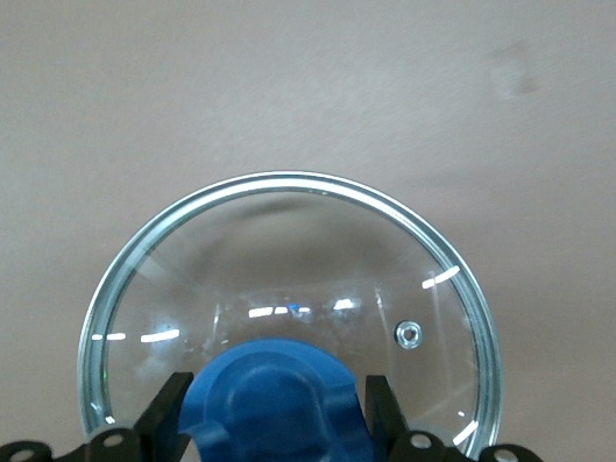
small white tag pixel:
Not found
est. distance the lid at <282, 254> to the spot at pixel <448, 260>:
8.8 cm
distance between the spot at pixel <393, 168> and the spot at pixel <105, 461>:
20.1 cm
